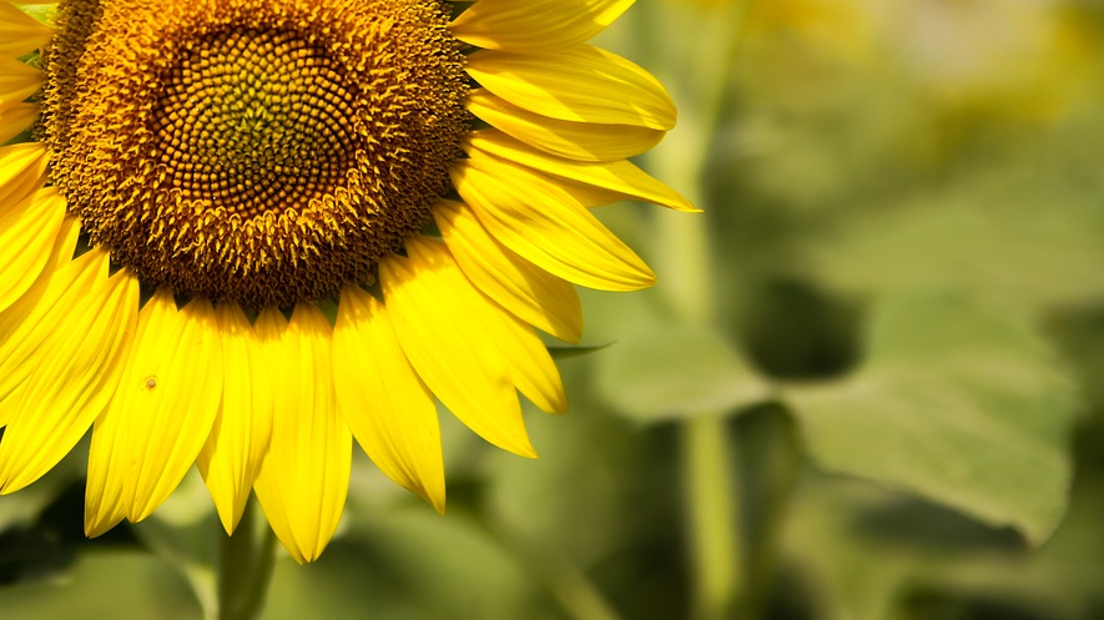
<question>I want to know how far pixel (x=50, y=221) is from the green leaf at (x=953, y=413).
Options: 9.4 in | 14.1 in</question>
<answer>14.1 in</answer>
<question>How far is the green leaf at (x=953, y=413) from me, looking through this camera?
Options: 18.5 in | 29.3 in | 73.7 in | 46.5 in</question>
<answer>29.3 in</answer>
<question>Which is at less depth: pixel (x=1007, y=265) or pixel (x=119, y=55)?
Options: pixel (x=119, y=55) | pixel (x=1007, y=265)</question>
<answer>pixel (x=119, y=55)</answer>
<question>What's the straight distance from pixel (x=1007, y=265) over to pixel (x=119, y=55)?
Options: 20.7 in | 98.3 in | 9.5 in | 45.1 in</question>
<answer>20.7 in</answer>
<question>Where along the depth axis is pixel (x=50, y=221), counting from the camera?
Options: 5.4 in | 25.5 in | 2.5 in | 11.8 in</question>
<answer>25.5 in</answer>
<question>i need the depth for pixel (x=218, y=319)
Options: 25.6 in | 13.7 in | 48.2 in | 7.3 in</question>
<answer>25.6 in</answer>
